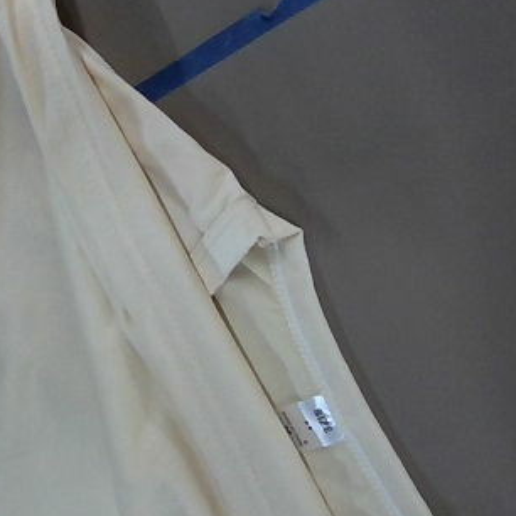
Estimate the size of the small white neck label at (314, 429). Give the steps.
Actual size ≈ 1.9 cm
Opposite edges: (299, 402), (324, 446)
Apparent size = √((324 - 299)² + (446 - 402)²) = 51 px
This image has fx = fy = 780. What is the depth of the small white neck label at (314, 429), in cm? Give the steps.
Distance from the camera = focal length × actual size / apparent size = 780 × 1.9 / 51 = 29.1 cm
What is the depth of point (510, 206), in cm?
26.7
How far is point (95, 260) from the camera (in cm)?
33.2
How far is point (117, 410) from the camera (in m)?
0.342
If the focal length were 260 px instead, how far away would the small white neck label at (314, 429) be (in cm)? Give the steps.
Distance from the camera = focal length × actual size / apparent size = 260 × 1.9 / 51 = 9.7 cm
